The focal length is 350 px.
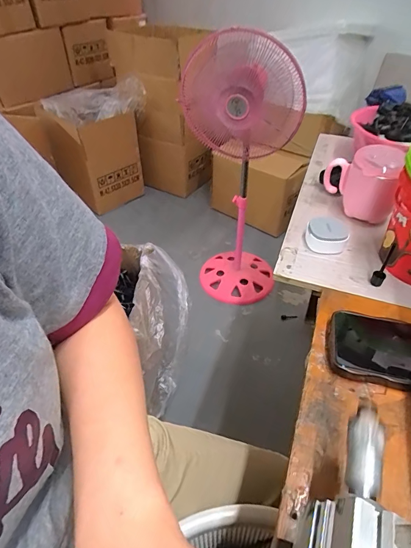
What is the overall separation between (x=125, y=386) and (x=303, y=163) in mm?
1352

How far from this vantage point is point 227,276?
56.16 inches

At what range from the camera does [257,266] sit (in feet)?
4.793

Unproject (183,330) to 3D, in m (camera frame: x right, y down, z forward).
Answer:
(-0.059, 0.149, 0.938)

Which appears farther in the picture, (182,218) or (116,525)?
(182,218)

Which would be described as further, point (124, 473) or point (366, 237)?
point (366, 237)

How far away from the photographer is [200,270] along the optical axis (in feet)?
4.962

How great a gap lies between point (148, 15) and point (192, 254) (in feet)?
5.789

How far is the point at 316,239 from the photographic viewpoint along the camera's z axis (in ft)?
1.580

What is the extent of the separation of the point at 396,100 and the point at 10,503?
2.945 ft

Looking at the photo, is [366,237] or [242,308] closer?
[366,237]

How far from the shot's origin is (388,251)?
0.454 metres

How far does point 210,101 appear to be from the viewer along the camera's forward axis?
0.996 meters

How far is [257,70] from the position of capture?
3.029ft

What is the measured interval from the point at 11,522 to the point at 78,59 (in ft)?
7.900

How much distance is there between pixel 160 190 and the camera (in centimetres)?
198.5

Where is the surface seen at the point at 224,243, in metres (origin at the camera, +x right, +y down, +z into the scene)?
(0.090, -0.145, 1.666)

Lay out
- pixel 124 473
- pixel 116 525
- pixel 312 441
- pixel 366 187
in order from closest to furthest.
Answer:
pixel 116 525
pixel 124 473
pixel 312 441
pixel 366 187

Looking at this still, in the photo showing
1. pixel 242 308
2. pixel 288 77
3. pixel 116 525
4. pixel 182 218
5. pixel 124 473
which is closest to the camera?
pixel 116 525

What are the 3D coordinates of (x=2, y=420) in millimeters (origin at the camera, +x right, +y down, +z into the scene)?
(-102, 73, 177)

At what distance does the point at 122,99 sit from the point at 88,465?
69.92 inches

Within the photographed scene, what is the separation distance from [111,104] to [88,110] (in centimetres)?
18.9

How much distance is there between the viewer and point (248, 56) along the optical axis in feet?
3.023
